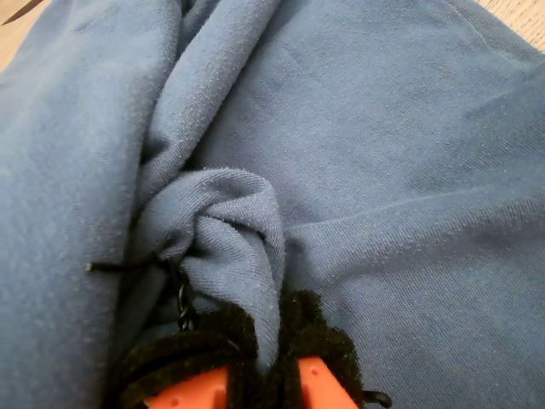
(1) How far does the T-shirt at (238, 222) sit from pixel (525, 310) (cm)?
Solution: 9.6 centimetres or so.
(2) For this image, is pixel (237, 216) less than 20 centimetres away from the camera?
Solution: yes
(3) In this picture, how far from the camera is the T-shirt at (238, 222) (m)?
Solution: I'd say 0.103 metres.
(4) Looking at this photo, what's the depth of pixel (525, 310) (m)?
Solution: Depth: 0.089 metres.
